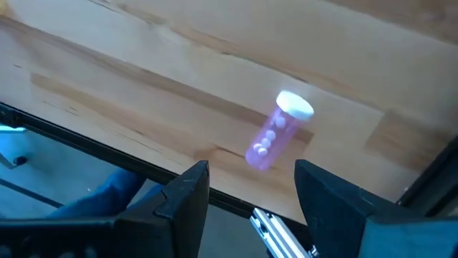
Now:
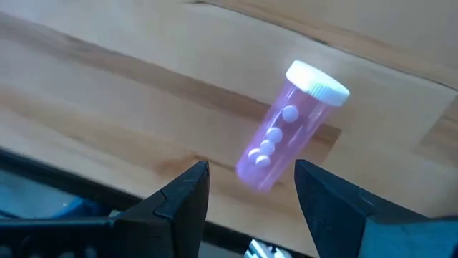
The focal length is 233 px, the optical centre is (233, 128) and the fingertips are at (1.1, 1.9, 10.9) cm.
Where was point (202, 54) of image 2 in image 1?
[226, 84]
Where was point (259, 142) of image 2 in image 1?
[260, 139]
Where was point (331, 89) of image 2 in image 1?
[300, 111]
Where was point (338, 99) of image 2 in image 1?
[305, 116]
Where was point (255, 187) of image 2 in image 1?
[257, 168]
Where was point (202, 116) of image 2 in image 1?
[223, 121]
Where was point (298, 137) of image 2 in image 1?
[285, 137]
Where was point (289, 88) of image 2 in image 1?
[278, 108]
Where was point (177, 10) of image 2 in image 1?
[213, 57]
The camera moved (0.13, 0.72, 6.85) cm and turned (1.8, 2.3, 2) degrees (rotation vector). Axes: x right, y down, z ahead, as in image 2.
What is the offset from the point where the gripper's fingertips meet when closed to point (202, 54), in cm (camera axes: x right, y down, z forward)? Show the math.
Match in image 1: (226, 84)
Lens distortion: small
With the camera's turn undone = (226, 84) rotated by (-1.8, -2.3, -2) degrees = (215, 92)
Disparity in y = 92 − 54 = 38 px
Pixels from centre = 92 − 128 = -36 px
Depth = (focal length × move down − pixels from centre × move ahead) / disparity = (233 × 0.72 − (-36) × 6.85) / 38 = (167.76 − (-246.6)) / 38 = 414.36 / 38 = 10.9 cm
Right of the camera = (x − centre x) × depth / focal length = (202 − 233) × 10.9 / 233 = -1.5 cm
Down from the camera = (y − centre y) × depth / focal length = (54 − 128) × 10.9 / 233 = -3.5 cm
Offset = (right, down, depth) − fingertips = (-1.5, -3.5, 10.9) − (1.1, 1.9, 10.9) = (-2.6, -5.4, 0.0) cm
Would the fingertips close on that exact spot? no
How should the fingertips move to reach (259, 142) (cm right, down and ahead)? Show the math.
Match in image 1: (260, 139)
Lens distortion: small
With the camera's turn undone = (260, 139) rotated by (-1.8, -2.3, -2) degrees = (251, 146)
Disparity in x = 251 − 259 = -8 px, too small to triangulate
Depth by eye ≈ 12.5 cm
Right of the camera = (x − centre x) × depth / focal length = (259 − 233) × 12.5 / 233 = 1.4 cm
Down from the camera = (y − centre y) × depth / focal length = (142 − 128) × 12.5 / 233 = 0.8 cm
Offset = (right, down, depth) − fingertips = (1.4, 0.8, 12.5) − (1.1, 1.9, 10.9) = (0.3, -1.1, 1.6) cm
Would the fingertips close on that exact spot? no
